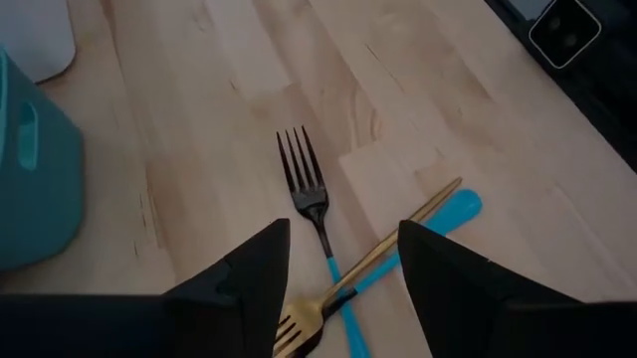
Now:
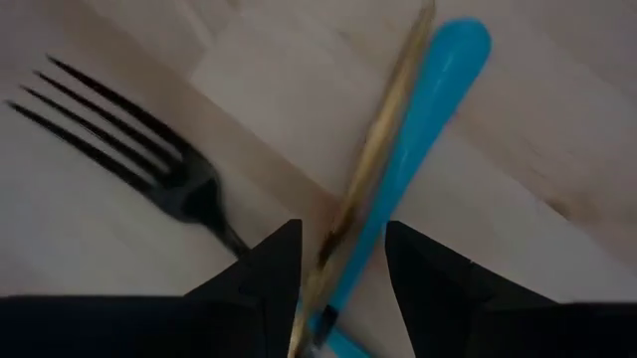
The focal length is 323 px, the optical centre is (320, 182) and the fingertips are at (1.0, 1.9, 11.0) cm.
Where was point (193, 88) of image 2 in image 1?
[339, 163]
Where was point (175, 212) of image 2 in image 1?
[300, 210]
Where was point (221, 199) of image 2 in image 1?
[324, 215]
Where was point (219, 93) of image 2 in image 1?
[348, 170]
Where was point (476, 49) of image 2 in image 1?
[473, 206]
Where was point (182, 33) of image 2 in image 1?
[346, 139]
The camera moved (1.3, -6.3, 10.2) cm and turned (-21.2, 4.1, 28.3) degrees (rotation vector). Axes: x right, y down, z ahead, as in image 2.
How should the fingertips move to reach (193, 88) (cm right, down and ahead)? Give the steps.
In image 1: (339, 163)
Lens distortion: small
Without the rotation = (339, 163) rotated by (21.2, -4.1, -28.3) degrees = (274, 38)
Shift in x = 274 − 193 = 81 px
Pixels from centre = 274 − 320 = -46 px
Depth = (focal length × move right − pixels from centre × move ahead) ÷ shift = (323 × 1.3 − (-46) × 10.2) ÷ 81 = (419.9 − (-469.2)) ÷ 81 = 889.1 ÷ 81 = 11.0 cm
Right of the camera = (x − centre x) × depth ÷ focal length = (193 − 320) × 11.0 ÷ 323 = -4.3 cm
Down from the camera = (y − centre y) × depth ÷ focal length = (88 − 182) × 11.0 ÷ 323 = -3.2 cm
From the fingertips = (right, down, depth) − fingertips = (-4.3, -3.2, 11.0) − (1.0, 1.9, 11.0) = (-5.3, -5.1, 0.0) cm
Would the fingertips close on that exact spot? no
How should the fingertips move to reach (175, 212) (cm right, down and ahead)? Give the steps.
In image 1: (300, 210)
Lens distortion: small
Without the rotation = (300, 210) rotated by (21.2, -4.1, -28.3) degrees = (263, 105)
Shift in y = 105 − 212 = -107 px
Pixels from centre = 105 − 182 = -77 px
Depth = (focal length × move down − pixels from centre × move ahead) ÷ shift = (323 × (-6.3) − (-77) × 10.2) ÷ (-107) = (-2034.9 − (-785.4)) ÷ (-107) = -1249.5 ÷ (-107) = 11.7 cm
Right of the camera = (x − centre x) × depth ÷ focal length = (175 − 320) × 11.7 ÷ 323 = -5.3 cm
Down from the camera = (y − centre y) × depth ÷ focal length = (212 − 182) × 11.7 ÷ 323 = 1.1 cm
From the fingertips = (right, down, depth) − fingertips = (-5.3, 1.1, 11.7) − (1.0, 1.9, 11.0) = (-6.3, -0.8, 0.7) cm
Would the fingertips close on that exact spot? no
